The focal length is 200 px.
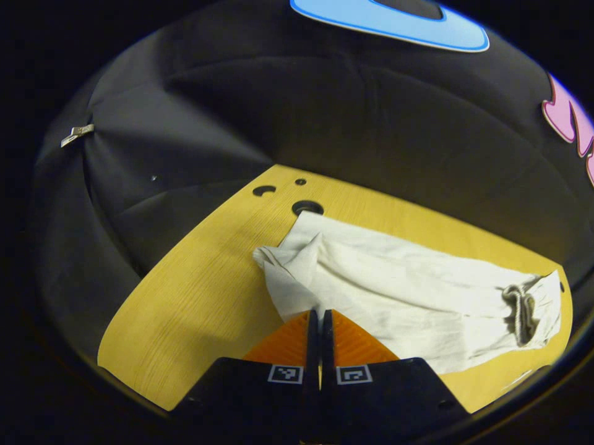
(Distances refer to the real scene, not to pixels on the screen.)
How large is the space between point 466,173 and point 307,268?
31.9cm

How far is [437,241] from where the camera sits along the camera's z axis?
0.945ft

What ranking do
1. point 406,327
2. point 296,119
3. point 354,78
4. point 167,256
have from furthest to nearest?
point 296,119, point 167,256, point 354,78, point 406,327

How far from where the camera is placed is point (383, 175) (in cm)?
34.1

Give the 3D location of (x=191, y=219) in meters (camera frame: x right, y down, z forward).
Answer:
(-0.295, -0.012, 0.496)

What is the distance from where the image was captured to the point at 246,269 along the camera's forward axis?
23.6 centimetres

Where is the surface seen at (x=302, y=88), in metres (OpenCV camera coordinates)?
(0.001, -0.236, 0.242)

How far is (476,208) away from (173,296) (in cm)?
54.4

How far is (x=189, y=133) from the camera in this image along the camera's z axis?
357 millimetres

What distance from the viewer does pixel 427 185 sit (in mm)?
307

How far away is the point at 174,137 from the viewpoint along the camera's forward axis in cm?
35.2

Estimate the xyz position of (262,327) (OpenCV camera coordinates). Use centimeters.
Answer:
(-4.0, 12.4, 17.9)

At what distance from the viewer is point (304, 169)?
1.377ft

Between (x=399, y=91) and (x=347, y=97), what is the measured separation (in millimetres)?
79

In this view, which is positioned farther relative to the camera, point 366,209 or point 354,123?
point 366,209

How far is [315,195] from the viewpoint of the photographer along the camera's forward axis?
373mm

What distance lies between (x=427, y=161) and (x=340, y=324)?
0.310m

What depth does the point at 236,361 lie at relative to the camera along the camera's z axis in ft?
0.212

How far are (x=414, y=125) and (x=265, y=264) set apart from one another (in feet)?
0.982

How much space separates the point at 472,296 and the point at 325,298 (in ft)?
0.724

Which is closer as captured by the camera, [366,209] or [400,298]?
[400,298]

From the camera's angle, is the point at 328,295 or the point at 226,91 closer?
the point at 328,295

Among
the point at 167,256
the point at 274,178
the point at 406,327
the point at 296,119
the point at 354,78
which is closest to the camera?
the point at 406,327
